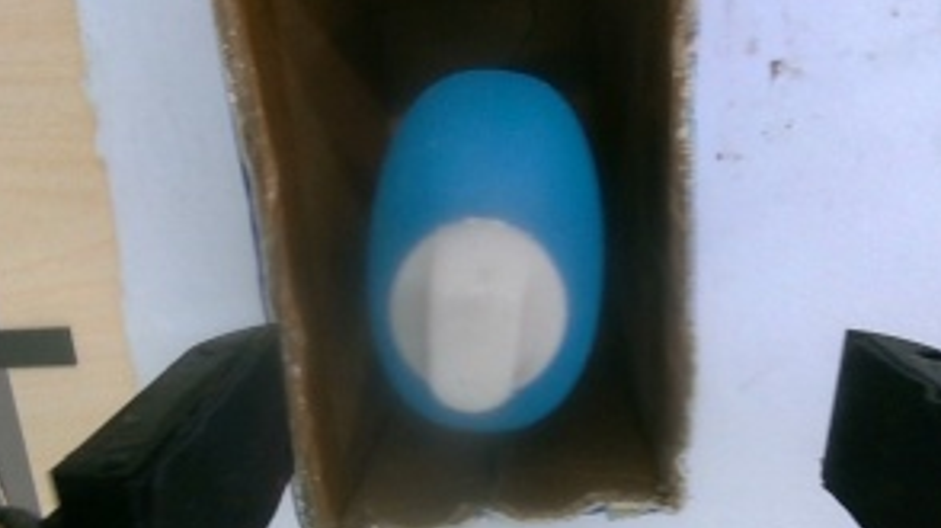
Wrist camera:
Does a 2.9 inches opening suffice to grasp the white cap at pixel (478, 292) across its width?

Yep.

I want to know how far the box at pixel (356, 14) is from the camera. Don't use digits.

Ten inches.

Depth to the white cap at pixel (478, 292), please. Don't use digits.

Five inches.

What's the length of the vector from the box at pixel (356, 14) to the white cap at pixel (478, 292)? Don't use digits.

Seven inches.

